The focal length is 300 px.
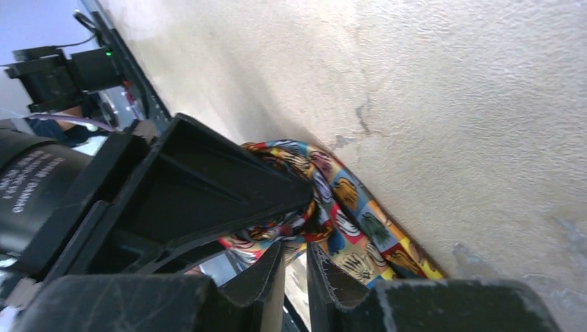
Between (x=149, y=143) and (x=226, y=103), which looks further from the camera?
(x=226, y=103)

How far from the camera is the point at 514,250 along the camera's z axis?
9.6cm

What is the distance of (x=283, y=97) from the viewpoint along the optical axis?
16.7 centimetres

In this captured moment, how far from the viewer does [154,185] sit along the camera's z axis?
0.448 ft

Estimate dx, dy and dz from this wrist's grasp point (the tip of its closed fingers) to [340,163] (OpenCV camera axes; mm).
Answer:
(23, -39, 3)

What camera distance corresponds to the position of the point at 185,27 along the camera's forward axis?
0.239 meters

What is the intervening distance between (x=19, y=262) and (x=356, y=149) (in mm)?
140

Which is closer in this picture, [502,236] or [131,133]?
[502,236]

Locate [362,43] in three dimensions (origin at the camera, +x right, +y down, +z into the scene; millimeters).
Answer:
(23, -46, 109)

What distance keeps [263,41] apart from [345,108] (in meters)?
0.064

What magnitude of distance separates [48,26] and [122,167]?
76.7cm

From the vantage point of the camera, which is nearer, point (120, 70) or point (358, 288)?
point (358, 288)

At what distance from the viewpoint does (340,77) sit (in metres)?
0.125

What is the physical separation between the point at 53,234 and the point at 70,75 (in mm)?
442

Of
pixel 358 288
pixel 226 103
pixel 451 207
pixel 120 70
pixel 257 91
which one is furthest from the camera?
pixel 120 70

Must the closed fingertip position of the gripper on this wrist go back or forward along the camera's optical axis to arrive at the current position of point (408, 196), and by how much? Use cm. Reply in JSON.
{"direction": "back", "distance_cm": 2.3}

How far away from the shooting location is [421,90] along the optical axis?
0.099 metres

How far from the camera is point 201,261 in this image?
0.594 feet

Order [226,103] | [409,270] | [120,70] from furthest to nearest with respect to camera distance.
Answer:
[120,70] > [226,103] > [409,270]

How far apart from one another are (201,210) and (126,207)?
3.1cm

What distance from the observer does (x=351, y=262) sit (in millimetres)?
158

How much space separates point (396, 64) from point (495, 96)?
0.109 feet

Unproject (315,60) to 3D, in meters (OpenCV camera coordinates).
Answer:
(0.007, -0.049, 0.134)

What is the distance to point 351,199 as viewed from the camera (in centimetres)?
14.7

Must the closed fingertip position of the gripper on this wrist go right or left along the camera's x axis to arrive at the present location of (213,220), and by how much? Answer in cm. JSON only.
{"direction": "left", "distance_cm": 3.8}

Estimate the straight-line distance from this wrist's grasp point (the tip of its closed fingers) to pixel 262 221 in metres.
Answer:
0.019

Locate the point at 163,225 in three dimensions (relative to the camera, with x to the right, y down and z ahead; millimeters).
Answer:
(-60, 24, 132)
